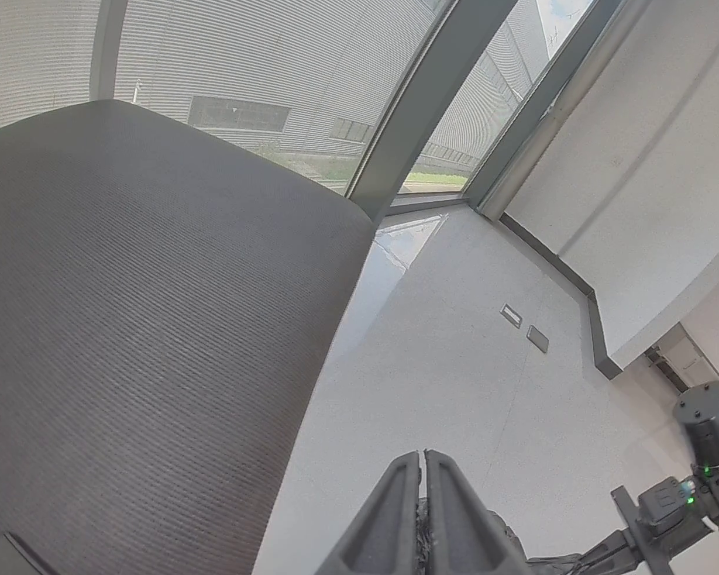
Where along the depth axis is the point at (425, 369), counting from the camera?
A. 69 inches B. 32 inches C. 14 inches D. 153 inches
B
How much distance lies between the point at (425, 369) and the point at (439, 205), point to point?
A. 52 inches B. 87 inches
A
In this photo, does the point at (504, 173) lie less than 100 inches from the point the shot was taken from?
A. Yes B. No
A
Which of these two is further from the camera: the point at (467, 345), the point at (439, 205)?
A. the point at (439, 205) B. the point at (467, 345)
A
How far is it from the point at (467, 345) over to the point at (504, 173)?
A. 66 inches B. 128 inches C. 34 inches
A
